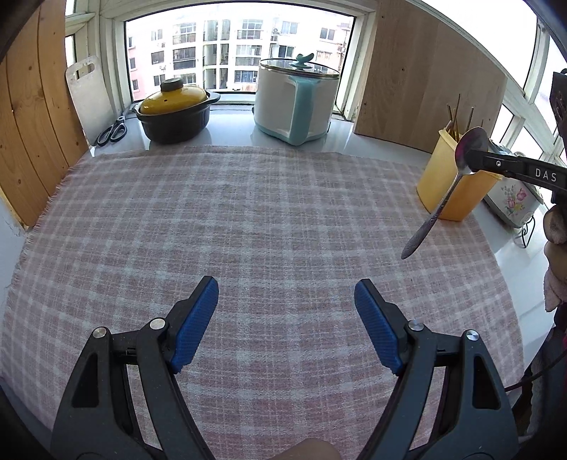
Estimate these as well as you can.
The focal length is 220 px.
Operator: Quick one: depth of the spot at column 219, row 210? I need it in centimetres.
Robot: Looks like 28 centimetres.
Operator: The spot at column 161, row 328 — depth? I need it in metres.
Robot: Somewhere near 0.07 metres.
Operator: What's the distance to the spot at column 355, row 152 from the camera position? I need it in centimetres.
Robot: The depth is 43 centimetres.
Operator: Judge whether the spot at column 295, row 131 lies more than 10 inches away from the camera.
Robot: yes
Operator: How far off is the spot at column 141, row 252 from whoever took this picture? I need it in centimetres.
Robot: About 22 centimetres from the camera.
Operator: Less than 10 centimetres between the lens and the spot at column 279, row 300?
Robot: no
